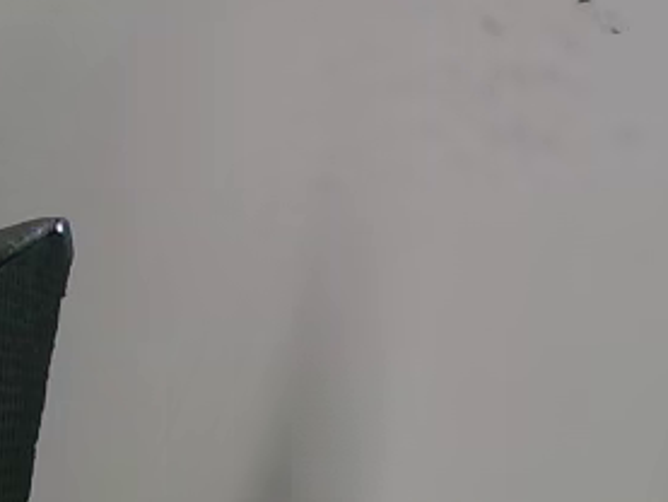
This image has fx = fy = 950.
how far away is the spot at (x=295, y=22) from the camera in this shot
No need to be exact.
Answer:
Roughly 0.25 m.
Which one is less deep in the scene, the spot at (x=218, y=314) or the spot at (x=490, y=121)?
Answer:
The spot at (x=218, y=314).
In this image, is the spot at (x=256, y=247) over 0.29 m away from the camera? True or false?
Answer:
False.
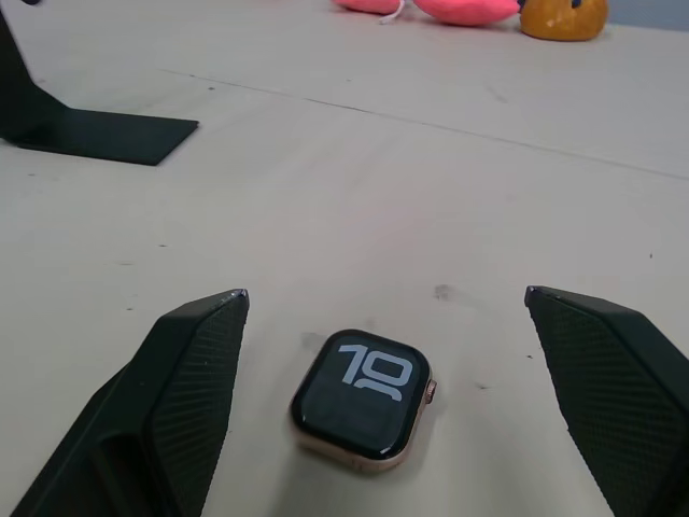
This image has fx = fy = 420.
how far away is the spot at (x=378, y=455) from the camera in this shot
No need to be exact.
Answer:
Roughly 0.11 m.
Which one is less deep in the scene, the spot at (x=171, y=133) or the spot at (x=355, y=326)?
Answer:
The spot at (x=355, y=326).
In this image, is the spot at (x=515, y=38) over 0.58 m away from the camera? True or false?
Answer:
False.
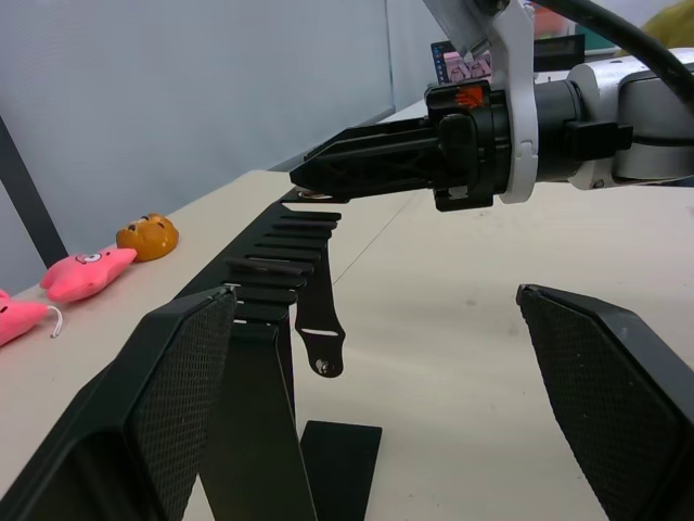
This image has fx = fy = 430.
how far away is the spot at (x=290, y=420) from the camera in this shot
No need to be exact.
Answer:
Roughly 0.14 m.
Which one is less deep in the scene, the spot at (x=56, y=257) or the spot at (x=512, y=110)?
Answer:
The spot at (x=512, y=110).
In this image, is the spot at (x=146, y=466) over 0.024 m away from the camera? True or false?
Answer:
True.
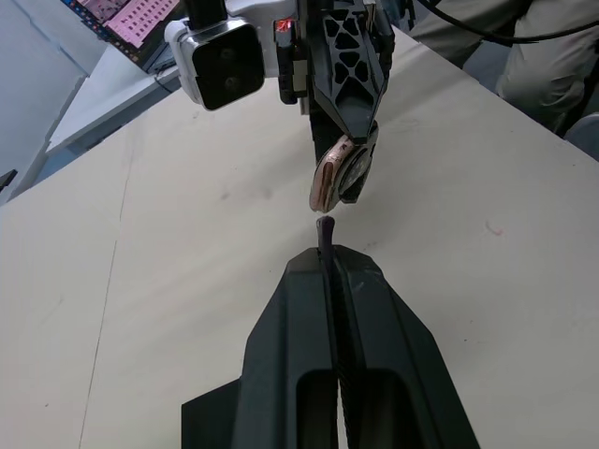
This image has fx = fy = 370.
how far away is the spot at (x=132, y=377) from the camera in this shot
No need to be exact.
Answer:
Roughly 0.28 m.
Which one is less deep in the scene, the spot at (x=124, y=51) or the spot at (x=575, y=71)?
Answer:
The spot at (x=575, y=71).
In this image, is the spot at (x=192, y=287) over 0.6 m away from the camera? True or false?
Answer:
False.
